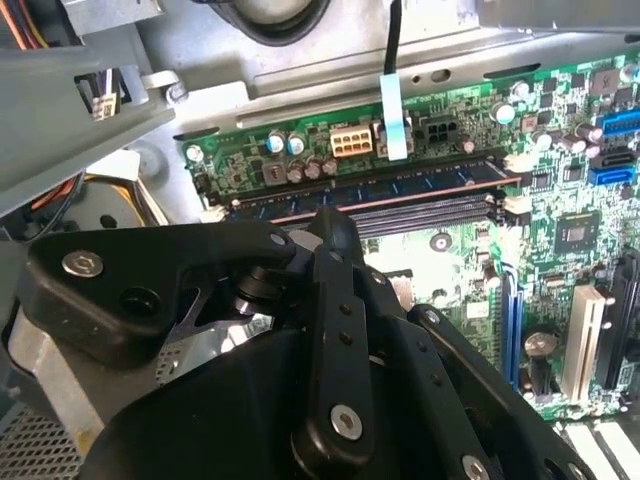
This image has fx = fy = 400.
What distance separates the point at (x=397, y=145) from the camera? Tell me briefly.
The distance from the camera to the point at (x=397, y=145) is 17.2 cm.
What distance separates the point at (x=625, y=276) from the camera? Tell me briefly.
The distance from the camera to the point at (x=625, y=276) is 22.1 cm.
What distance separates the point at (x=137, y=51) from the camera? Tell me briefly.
The distance from the camera to the point at (x=137, y=51) is 17.6 cm.
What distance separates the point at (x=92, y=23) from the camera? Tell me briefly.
The distance from the camera to the point at (x=92, y=23) is 13.6 cm.
